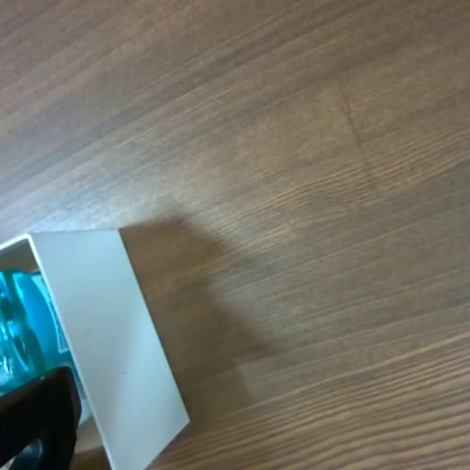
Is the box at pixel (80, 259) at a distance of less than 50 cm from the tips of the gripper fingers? Yes
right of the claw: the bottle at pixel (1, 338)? No
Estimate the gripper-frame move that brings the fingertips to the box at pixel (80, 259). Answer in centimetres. 16.2 cm to the left, 8.0 cm down, 21.0 cm forward
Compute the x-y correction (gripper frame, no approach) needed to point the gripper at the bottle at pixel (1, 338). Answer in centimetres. 17.6 cm to the left, 9.2 cm down
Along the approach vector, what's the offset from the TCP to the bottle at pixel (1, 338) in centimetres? Approx. 13.1 cm
